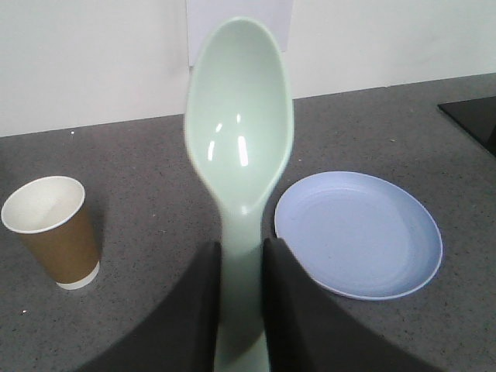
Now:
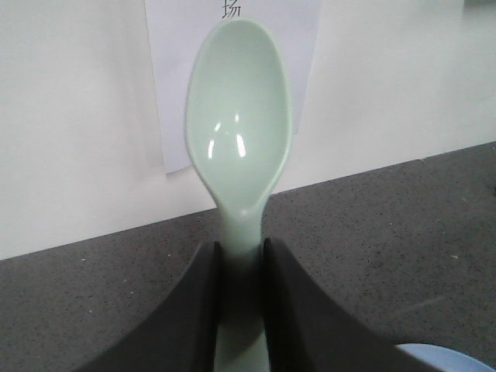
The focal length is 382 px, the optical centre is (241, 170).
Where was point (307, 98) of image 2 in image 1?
[294, 23]
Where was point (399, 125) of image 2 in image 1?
[366, 54]
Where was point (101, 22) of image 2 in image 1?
out of view
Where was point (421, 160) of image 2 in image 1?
[387, 87]
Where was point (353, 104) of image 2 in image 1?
[329, 32]
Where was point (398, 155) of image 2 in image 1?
[367, 82]
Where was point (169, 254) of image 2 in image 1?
hidden
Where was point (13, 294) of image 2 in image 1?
[84, 141]
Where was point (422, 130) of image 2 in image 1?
[386, 62]
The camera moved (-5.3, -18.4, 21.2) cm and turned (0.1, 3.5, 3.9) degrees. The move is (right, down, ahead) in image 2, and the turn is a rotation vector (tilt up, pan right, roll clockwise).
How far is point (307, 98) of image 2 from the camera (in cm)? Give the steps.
Same point in image 1: (294, 23)
Lens distortion: small
With the camera's turn undone = (294, 23) rotated by (-0.1, -3.5, -3.9) degrees = (260, 22)
Shift in y = 22 − 98 = -76 px
Pixels from centre = 22 − 170 = -148 px
Depth = (focal length × move down − pixels from centre × move ahead) / shift = (382 × (-18.4) − (-148) × 21.2) / (-76) = (-7028.8 − (-3137.6)) / (-76) = -3891.2 / (-76) = 51.2 cm
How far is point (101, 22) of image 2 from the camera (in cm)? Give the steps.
Same point in image 1: out of view, so can't triangulate
Depth by eye ≈ 37.7 cm
